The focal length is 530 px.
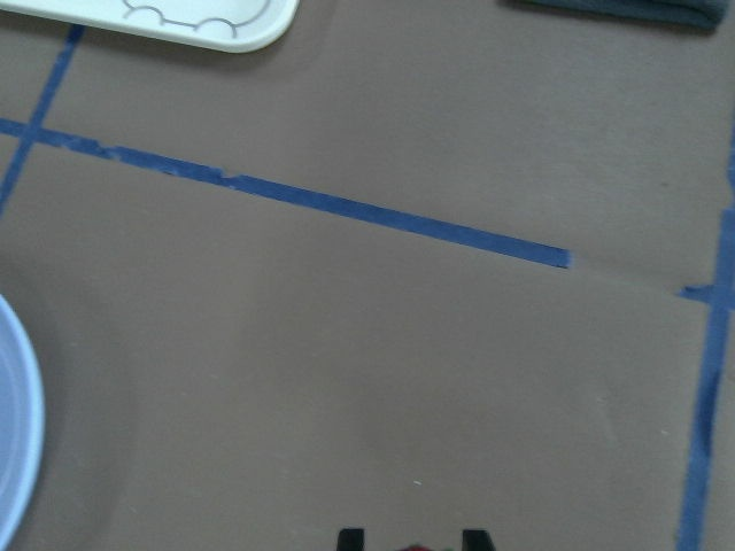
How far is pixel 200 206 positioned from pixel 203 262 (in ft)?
0.109

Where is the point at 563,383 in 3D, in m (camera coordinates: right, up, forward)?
(0.092, -0.052, 0.252)

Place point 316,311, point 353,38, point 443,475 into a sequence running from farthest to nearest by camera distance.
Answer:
point 353,38 > point 316,311 > point 443,475

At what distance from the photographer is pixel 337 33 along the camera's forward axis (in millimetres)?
314

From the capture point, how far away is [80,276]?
294 millimetres

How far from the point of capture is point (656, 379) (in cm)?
24.8

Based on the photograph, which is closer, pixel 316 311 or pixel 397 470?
pixel 397 470

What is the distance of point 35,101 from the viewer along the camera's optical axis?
328 mm

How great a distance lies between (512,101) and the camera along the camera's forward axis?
29.1cm

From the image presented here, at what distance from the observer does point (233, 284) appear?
28.2 cm

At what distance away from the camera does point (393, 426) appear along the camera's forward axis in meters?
0.255

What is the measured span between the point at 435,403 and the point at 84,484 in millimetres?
179

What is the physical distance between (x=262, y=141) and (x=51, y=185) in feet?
0.423

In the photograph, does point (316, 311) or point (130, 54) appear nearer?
point (316, 311)

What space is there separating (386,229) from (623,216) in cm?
12.0

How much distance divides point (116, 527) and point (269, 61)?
0.264 meters

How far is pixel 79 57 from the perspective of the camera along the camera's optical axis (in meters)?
0.332

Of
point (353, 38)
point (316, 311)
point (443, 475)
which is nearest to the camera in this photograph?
point (443, 475)

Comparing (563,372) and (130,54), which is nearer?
(563,372)

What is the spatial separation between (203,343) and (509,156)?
189 mm

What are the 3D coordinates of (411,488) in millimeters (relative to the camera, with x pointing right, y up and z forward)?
(20, -100, 247)

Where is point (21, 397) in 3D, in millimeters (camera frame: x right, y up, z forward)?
(-179, -64, 272)

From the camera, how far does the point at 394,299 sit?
0.887 feet
